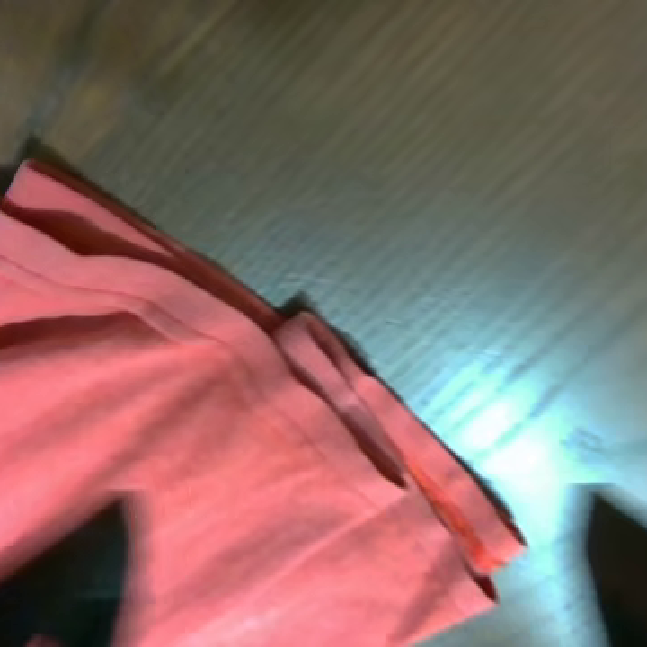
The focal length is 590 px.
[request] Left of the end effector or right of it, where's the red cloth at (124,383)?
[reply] left
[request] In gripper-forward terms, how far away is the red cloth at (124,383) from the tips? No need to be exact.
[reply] about 4 inches
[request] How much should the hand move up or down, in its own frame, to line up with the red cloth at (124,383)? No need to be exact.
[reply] down: 1 inch
